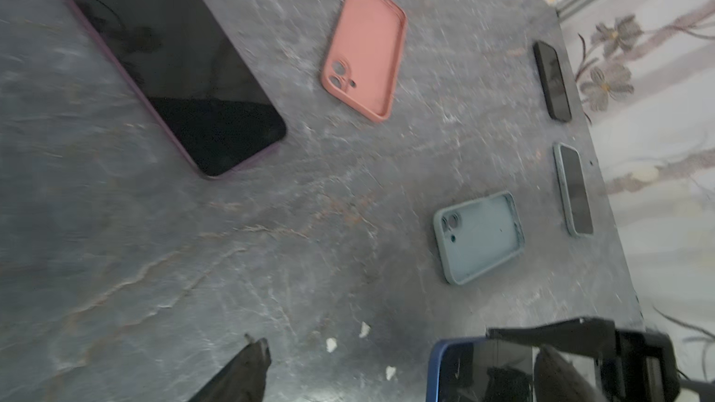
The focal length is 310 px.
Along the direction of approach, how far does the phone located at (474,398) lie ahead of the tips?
5.4 cm

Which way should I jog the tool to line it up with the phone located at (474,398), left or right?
right

